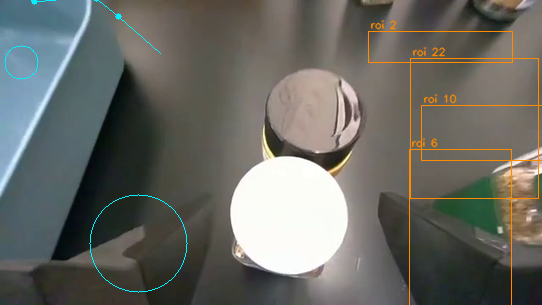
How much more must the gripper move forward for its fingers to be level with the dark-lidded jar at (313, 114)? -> roughly 1.7 centimetres
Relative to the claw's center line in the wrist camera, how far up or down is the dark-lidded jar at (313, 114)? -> up 3.2 centimetres
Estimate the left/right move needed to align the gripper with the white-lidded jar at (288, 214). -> left 0.5 centimetres
